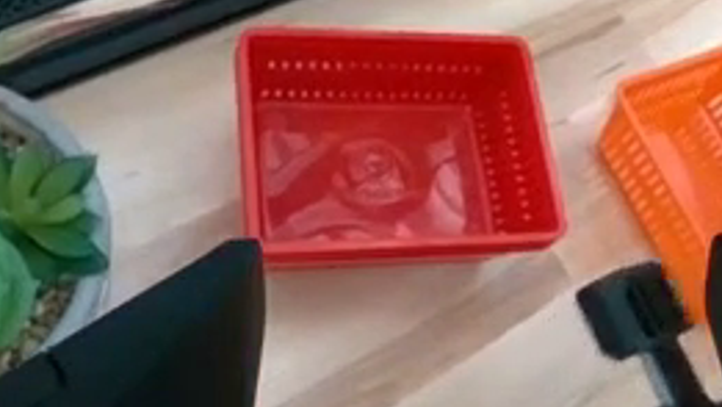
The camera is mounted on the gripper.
**Is the spot at pixel (294, 142) more in the foreground than the spot at pixel (92, 391)? Reply YES or NO.**
NO

**Is the spot at pixel (626, 6) more in the foreground than the spot at pixel (394, 358)? Reply YES or NO.**
NO

**Is the spot at pixel (181, 153) more in the foreground than the spot at pixel (582, 9)? Reply YES or NO.**
YES

**In this picture, how far from the camera is the spot at pixel (228, 358)?**
~9.3 centimeters

**Roughly how far is the spot at pixel (294, 142) from the spot at pixel (92, 391) in the actual scene?**
~41.4 centimeters

